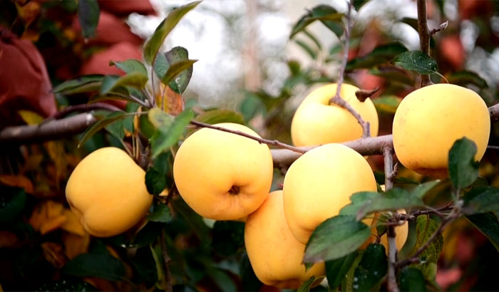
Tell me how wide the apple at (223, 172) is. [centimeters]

7.9 centimeters

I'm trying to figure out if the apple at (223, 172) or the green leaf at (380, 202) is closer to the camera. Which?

The green leaf is closer to the camera.

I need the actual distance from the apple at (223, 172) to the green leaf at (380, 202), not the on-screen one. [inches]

Looks like 5.8 inches.

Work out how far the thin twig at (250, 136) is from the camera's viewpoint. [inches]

It's roughly 24.0 inches from the lens.

